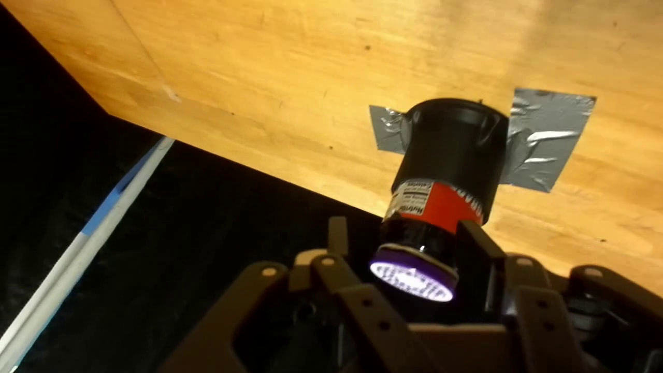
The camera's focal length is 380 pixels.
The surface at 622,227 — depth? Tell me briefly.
Approximately 34 centimetres.
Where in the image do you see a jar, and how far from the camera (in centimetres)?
441,206, 27 centimetres
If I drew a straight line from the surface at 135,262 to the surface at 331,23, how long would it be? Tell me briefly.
Best guess: 74 centimetres.
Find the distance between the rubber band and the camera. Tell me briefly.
I can't see the rubber band here.
